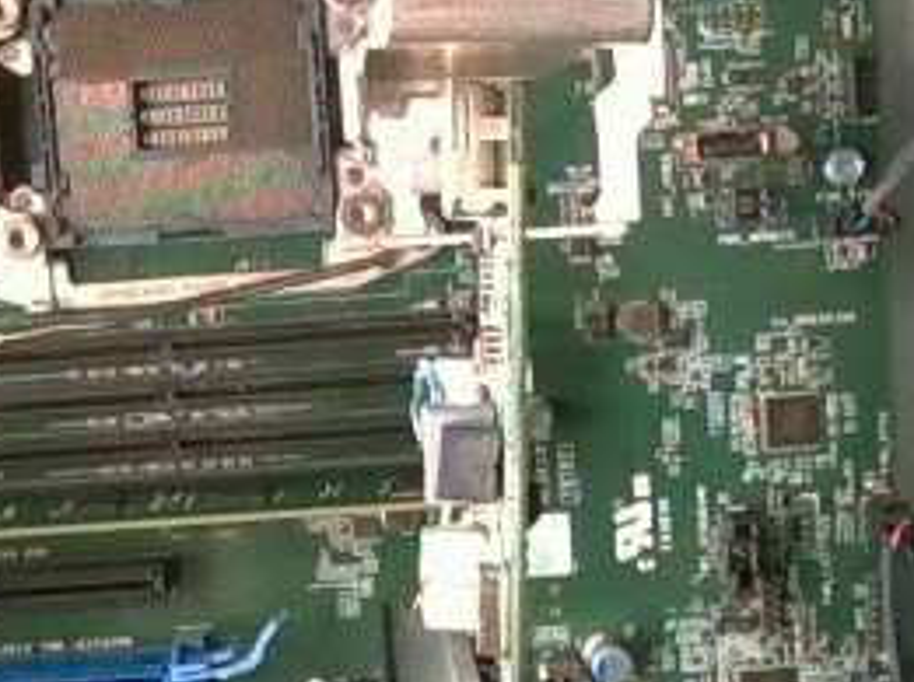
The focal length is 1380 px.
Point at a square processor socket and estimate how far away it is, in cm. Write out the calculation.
Location: (183, 103)
Edge pixels: (43, 123), (326, 101)
Size in pixels = √((326 - 43)² + (123 - 101)²) = 284 px
Real size ≈ 5.8 cm
Depth = focal length · real size / size in pixels = 1380 · 5.8 / 284 = 28.2 cm
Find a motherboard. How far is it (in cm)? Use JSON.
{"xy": [162, 190], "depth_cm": 28.2}
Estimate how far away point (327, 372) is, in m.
0.28
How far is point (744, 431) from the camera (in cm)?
28.9
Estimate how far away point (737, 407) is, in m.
0.29
